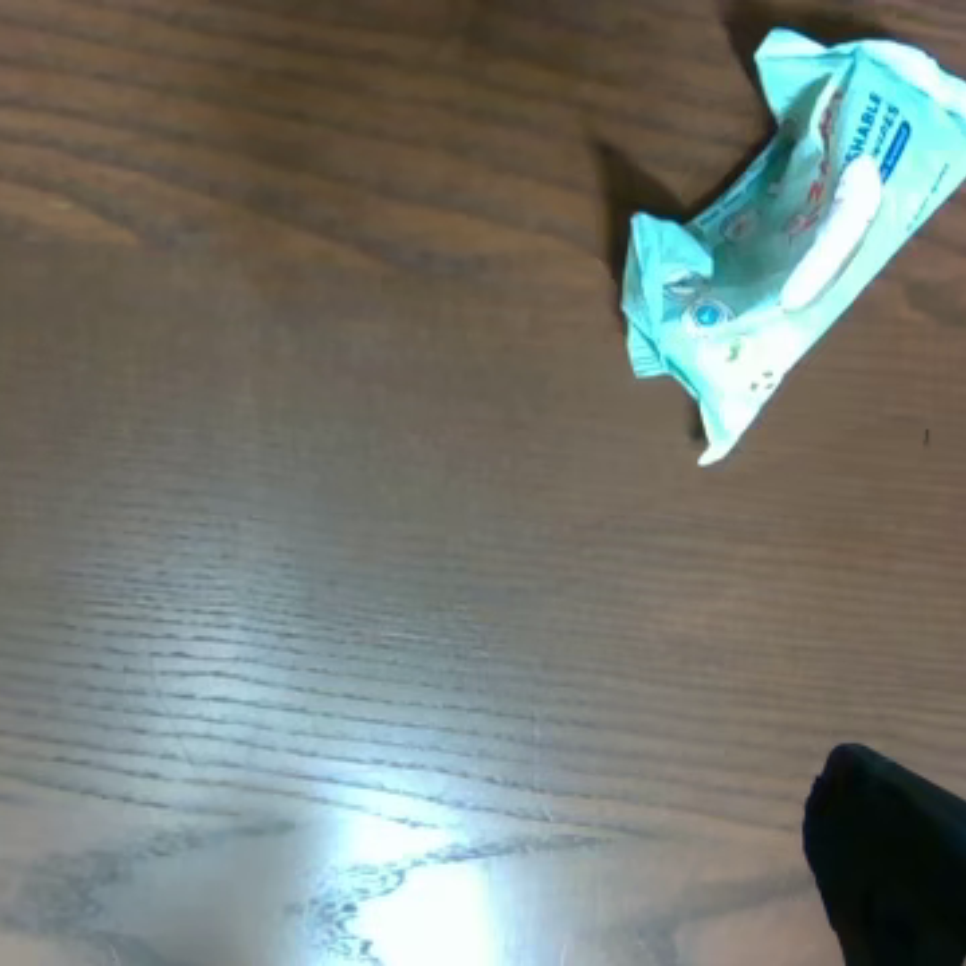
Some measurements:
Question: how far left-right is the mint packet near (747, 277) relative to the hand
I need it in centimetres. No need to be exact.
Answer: right by 10 centimetres

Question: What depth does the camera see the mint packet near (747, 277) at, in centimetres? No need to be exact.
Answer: 24 centimetres

